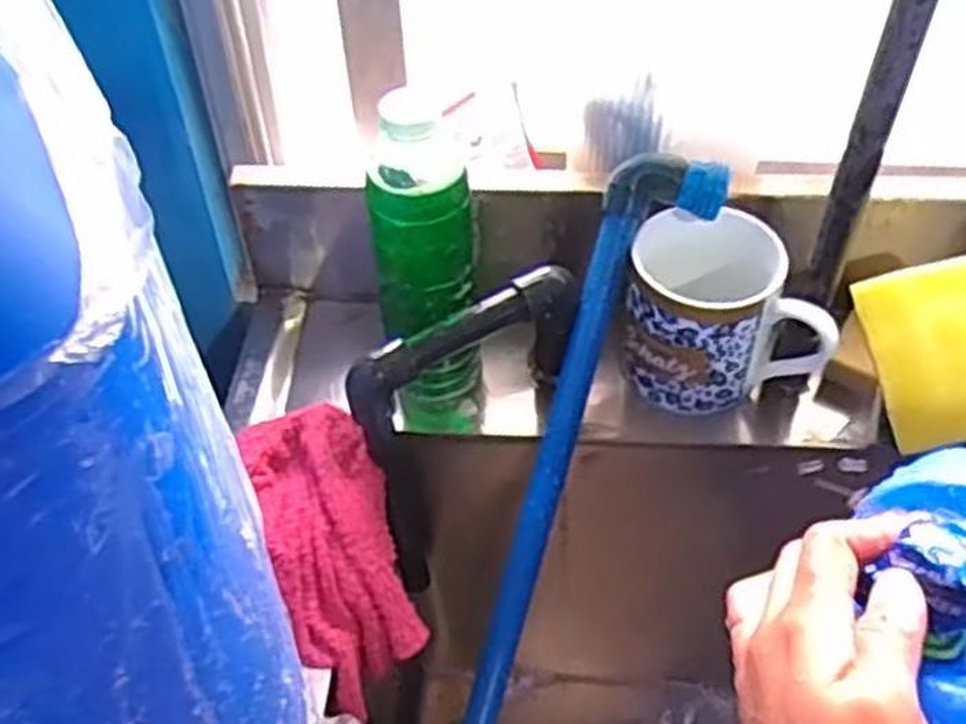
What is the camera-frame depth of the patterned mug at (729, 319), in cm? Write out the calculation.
Edges: (623, 334), (840, 335)
Real size across the line of sight: about 13.5 cm
Size in the image = sqrt((840 - 623)^2 + (335 - 334)^2) = 217 px
Focal length: about 1000 px
Distance from the camera = focal length * real size / size in the image = 1000 * 13.5 / 217 = 62.2 cm
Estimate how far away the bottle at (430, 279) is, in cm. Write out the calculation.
Edges: (404, 85), (448, 432)
Real size across the line of sight: about 20.7 cm
Size in the image = sqrt((448 - 404)^2 + (432 - 85)^2) = 350 px
Distance from the camera = focal length * real size / size in the image = 1000 * 20.7 / 350 = 59.1 cm
